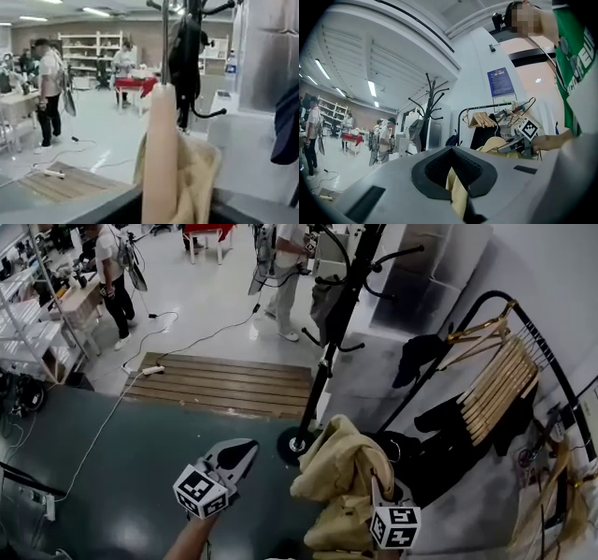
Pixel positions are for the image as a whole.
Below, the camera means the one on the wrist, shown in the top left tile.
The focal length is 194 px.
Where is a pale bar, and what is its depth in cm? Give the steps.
Pixel: (159, 142)
Opposite edges: (145, 160), (177, 161)
Apparent size = sqrt((177 - 145)^2 + (161 - 160)^2) = 32 px
Actual size ≈ 1.4 cm
Depth = focal length * actual size / apparent size = 194 * 1.4 / 32 = 8.5 cm
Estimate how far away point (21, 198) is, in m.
1.305
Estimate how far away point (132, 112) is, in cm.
416.2
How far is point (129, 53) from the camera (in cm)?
429.2
